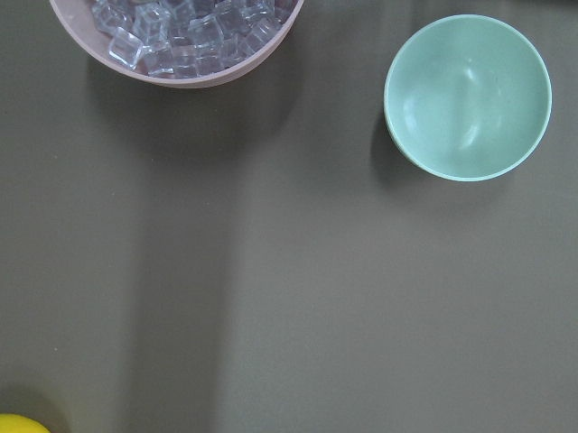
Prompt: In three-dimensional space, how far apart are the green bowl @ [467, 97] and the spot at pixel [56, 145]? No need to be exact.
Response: The distance of the green bowl @ [467, 97] from the spot at pixel [56, 145] is about 388mm.

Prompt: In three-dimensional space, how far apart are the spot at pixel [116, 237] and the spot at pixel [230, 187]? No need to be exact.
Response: The distance of the spot at pixel [116, 237] from the spot at pixel [230, 187] is about 118mm.

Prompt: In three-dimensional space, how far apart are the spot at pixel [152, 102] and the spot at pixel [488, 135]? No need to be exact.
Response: The distance of the spot at pixel [152, 102] from the spot at pixel [488, 135] is about 313mm.

